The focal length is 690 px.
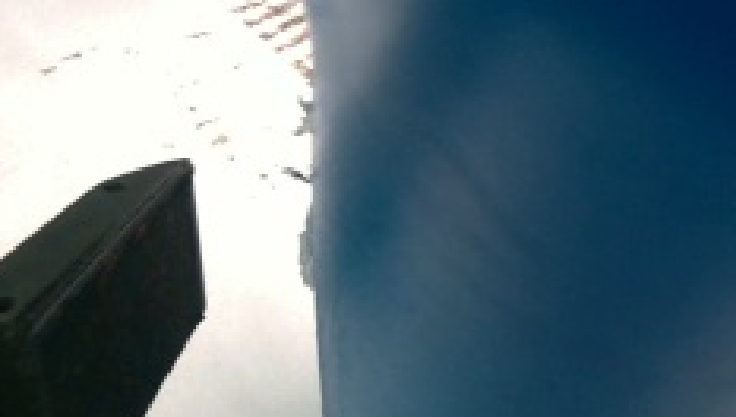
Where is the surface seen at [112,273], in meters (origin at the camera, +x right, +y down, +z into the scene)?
(-0.027, 0.007, 0.078)

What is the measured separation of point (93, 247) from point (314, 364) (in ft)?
0.32

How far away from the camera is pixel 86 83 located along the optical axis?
0.24 metres

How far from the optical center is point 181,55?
256 millimetres

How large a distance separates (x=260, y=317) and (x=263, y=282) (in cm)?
1.0

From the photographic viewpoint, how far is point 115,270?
7.9cm

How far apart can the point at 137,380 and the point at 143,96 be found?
0.17 meters

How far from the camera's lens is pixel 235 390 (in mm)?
164

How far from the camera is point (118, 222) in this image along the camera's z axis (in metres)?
0.08

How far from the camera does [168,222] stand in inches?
3.63

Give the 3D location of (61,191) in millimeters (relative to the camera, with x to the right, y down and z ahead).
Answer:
(-88, -6, 209)

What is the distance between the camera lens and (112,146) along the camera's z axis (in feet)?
0.73

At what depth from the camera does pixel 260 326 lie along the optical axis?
0.574 ft

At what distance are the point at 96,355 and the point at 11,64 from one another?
0.703 feet

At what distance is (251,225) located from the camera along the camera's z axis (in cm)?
19.8

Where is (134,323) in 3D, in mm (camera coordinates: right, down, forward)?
(-27, 13, 84)
